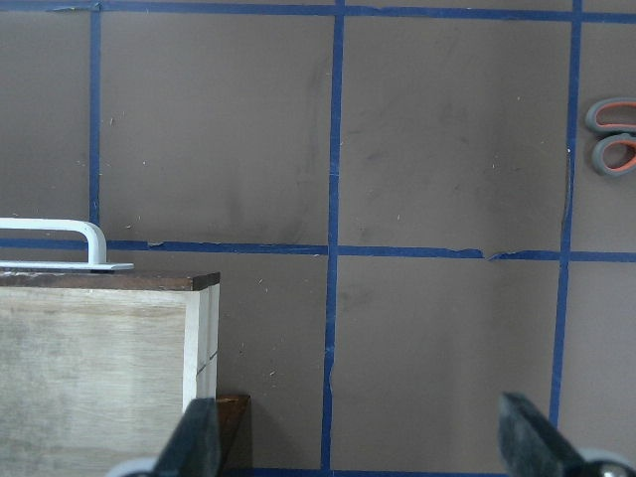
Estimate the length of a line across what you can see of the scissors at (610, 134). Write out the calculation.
Physical size ≈ 7.6 cm
Opposite edges: (610, 98), (610, 175)
Size in pixels = 175 − 98 = 77 px
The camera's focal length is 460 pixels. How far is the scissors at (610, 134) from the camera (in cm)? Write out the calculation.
Distance = focal length × physical size / size in pixels = 460 × 7.6 / 77 = 45.4 cm
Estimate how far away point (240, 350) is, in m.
0.478
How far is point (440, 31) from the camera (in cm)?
45.6
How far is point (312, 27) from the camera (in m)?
0.456
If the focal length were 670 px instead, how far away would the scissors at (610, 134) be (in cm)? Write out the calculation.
Distance = focal length × physical size / size in pixels = 670 × 7.6 / 77 = 66.1 cm
